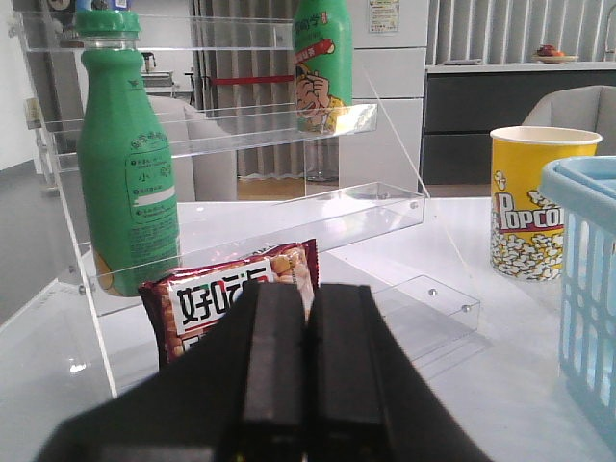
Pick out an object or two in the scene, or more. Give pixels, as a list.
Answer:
- red snack bag (231, 294)
- popcorn cup (539, 202)
- clear acrylic shelf (241, 130)

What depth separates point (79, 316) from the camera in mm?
538

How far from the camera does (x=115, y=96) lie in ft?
1.092

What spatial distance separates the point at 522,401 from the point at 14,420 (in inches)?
16.26

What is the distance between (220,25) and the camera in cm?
50.2

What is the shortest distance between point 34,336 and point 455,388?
424mm

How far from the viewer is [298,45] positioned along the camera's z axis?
20.36 inches

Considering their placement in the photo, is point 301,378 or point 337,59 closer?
point 301,378

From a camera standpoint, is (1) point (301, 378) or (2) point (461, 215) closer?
(1) point (301, 378)

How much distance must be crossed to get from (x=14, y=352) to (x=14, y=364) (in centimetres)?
2.1

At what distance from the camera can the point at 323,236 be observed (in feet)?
1.472

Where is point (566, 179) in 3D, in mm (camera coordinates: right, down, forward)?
(183, -21, 338)

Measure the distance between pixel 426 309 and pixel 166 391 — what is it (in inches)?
19.66

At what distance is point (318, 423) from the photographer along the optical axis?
6.9 cm

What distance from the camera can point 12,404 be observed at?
40.0 centimetres

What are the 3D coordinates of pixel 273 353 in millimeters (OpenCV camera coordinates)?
(-6, 26, 84)

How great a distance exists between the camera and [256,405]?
71mm

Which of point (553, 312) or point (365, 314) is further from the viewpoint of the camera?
point (553, 312)
